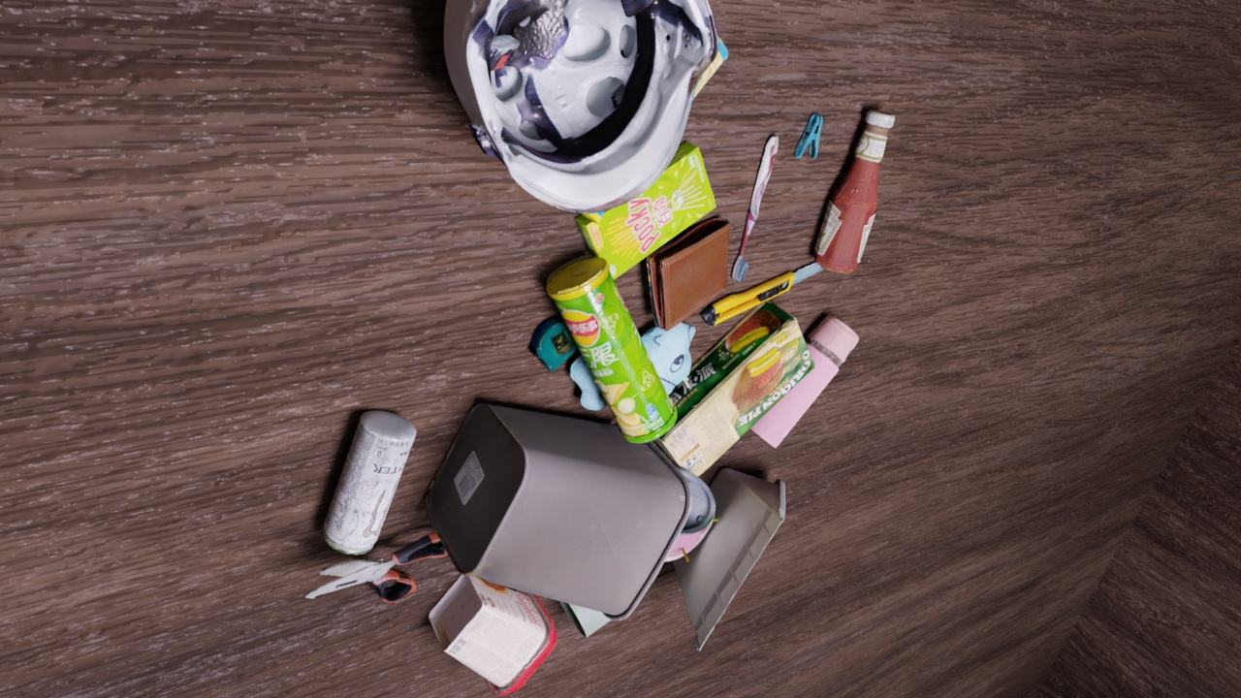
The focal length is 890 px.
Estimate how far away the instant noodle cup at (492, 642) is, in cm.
111.8
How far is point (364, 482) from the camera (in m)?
0.892
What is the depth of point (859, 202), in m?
1.108
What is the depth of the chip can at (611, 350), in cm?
98.6
